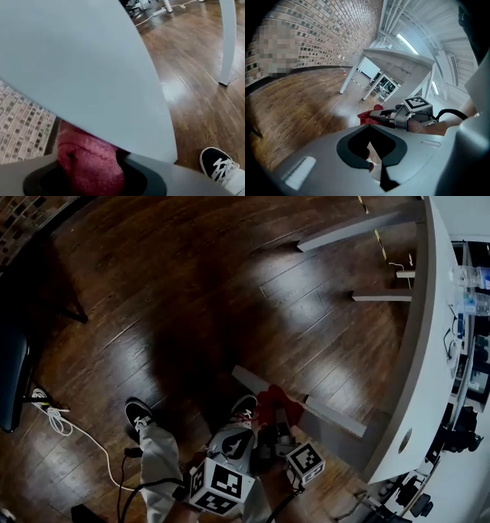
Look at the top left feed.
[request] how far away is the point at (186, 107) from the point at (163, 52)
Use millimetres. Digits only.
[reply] 578
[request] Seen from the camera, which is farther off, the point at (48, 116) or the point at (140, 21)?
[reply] point at (140, 21)
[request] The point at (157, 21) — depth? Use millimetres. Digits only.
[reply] 1329
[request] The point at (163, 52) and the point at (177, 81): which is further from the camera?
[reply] point at (163, 52)
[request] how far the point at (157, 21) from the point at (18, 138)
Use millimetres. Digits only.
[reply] 2294
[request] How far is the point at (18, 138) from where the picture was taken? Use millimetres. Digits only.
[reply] 573
